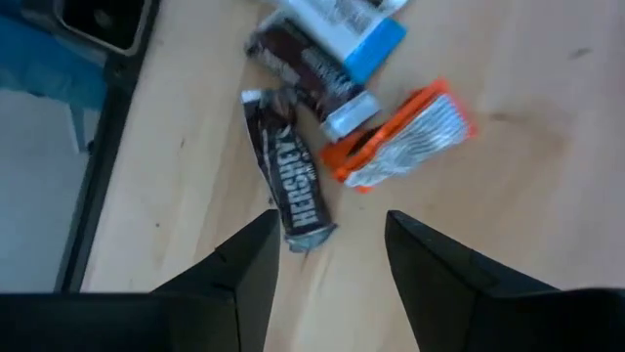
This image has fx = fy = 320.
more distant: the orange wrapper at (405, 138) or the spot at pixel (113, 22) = the spot at pixel (113, 22)
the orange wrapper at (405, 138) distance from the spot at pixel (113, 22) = 16.0 centimeters
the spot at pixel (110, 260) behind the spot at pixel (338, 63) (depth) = 4.3 centimeters
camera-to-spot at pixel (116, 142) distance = 19.5 centimeters
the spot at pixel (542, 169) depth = 14.1 centimeters
